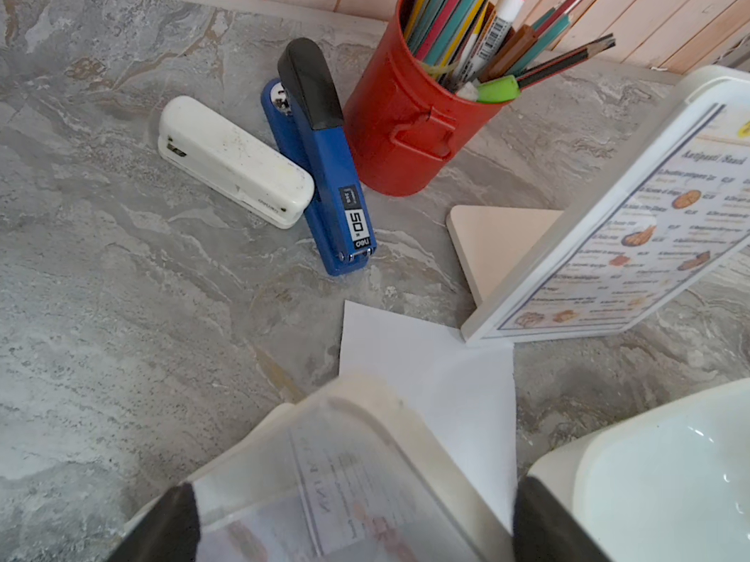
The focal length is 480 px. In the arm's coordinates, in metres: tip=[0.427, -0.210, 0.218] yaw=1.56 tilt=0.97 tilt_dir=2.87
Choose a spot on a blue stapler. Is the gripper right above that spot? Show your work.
Blue stapler: pixel (301, 106)
Going straight down, the gripper lands at: (224, 488)
Error right in the image ≈ 0.018 m
Error up in the image ≈ 0.210 m
Image right, in the arm's axes = (cos(yaw), sin(yaw)) = (cos(1.56), sin(1.56)) = (0.011, 1.000)
Image up, in the arm's axes = (-sin(yaw), cos(yaw)) = (-1.000, 0.011)
Move = error right × image right + error up × image up = 0.018 × (0.011, 1.000) + 0.210 × (-1.000, 0.011) = (-0.210, 0.020) m
Target = tip + move = (0.427, -0.210) + (-0.210, 0.020) = (0.217, -0.190) m
Length of the move = √((-0.210)² + 0.020²) = 0.211 m
Lined up (within 0.02 m)? 0.211 ≥ 0.02, so no
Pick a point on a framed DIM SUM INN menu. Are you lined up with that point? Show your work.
Framed DIM SUM INN menu: pixel (736, 150)
Going straight down, the gripper lands at: (224, 488)
Error right in the image ≈ 0.204 m
Error up in the image ≈ 0.137 m
Image right, in the arm's axes = (cos(yaw), sin(yaw)) = (cos(1.56), sin(1.56)) = (0.011, 1.000)
Image up, in the arm's axes = (-sin(yaw), cos(yaw)) = (-1.000, 0.011)
Move = error right × image right + error up × image up = 0.204 × (0.011, 1.000) + 0.137 × (-1.000, 0.011) = (-0.135, 0.206) m
Target = tip + move = (0.427, -0.210) + (-0.135, 0.206) = (0.292, -0.004) m
Length of the move = √((-0.135)² + 0.206²) = 0.246 m
Lined up (within 0.02 m)? 0.246 ≥ 0.02, so no
